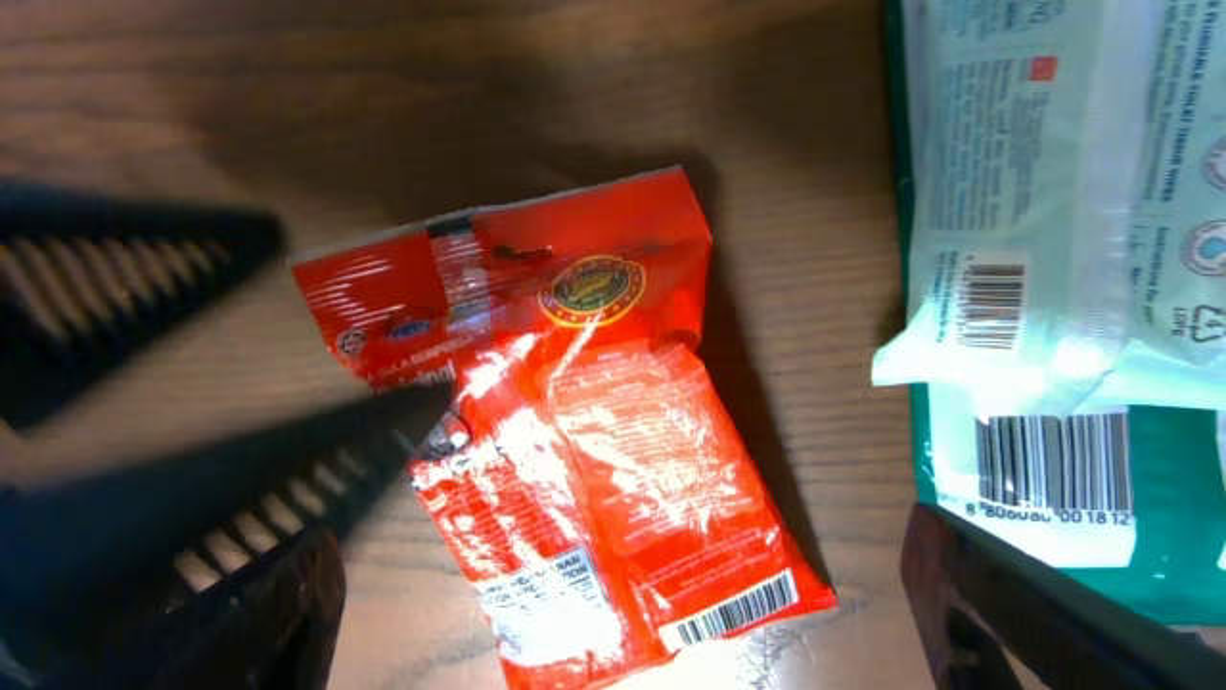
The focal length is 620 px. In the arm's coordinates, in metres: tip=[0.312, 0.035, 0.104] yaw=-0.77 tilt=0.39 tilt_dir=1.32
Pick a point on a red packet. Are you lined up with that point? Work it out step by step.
Red packet: at (585, 476)
Spot straight below the gripper: (664, 443)
Error right in the picture ≈ -0.022 m
Error up in the picture ≈ -0.010 m
Picture right, in the arm's axes = (cos(yaw), sin(yaw)) = (cos(-0.77), sin(-0.77)) = (0.718, -0.696)
Picture up, in the arm's axes = (-sin(yaw), cos(yaw)) = (0.696, 0.718)
Move = error right × picture right + error up × picture up = -0.022 × (0.718, -0.696) + (-0.010) × (0.696, 0.718) = (-0.023, 0.008) m
New position = tip + move = (0.312, 0.035) + (-0.023, 0.008) = (0.289, 0.043) m
Distance to move = √((-0.023)² + 0.008²) = 0.024 m
Lined up (within 0.02 m)? 0.024 ≥ 0.02, so no
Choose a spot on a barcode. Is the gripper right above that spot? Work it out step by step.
Barcode: at (1054, 460)
Spot straight below the gripper: (664, 443)
Error right in the picture ≈ 0.107 m
Error up in the picture ≈ -0.004 m
Picture right, in the arm's axes = (cos(yaw), sin(yaw)) = (cos(-0.77), sin(-0.77)) = (0.718, -0.696)
Picture up, in the arm's axes = (-sin(yaw), cos(yaw)) = (0.696, 0.718)
Move = error right × picture right + error up × picture up = 0.107 × (0.718, -0.696) + (-0.004) × (0.696, 0.718) = (0.074, -0.077) m
New position = tip + move = (0.312, 0.035) + (0.074, -0.077) = (0.386, -0.042) m
Distance to move = √(0.074² + (-0.077)²) = 0.107 m
Lined up (within 0.02 m)? 0.107 ≥ 0.02, so no
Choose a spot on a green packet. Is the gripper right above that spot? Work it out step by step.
Green packet: at (1092, 487)
Spot straight below the gripper: (664, 443)
Error right in the picture ≈ 0.117 m
Error up in the picture ≈ -0.012 m
Picture right, in the arm's axes = (cos(yaw), sin(yaw)) = (cos(-0.77), sin(-0.77)) = (0.718, -0.696)
Picture up, in the arm's axes = (-sin(yaw), cos(yaw)) = (0.696, 0.718)
Move = error right × picture right + error up × picture up = 0.117 × (0.718, -0.696) + (-0.012) × (0.696, 0.718) = (0.076, -0.090) m
New position = tip + move = (0.312, 0.035) + (0.076, -0.090) = (0.388, -0.055) m
Distance to move = √(0.076² + (-0.090)²) = 0.118 m
Lined up (within 0.02 m)? 0.118 ≥ 0.02, so no
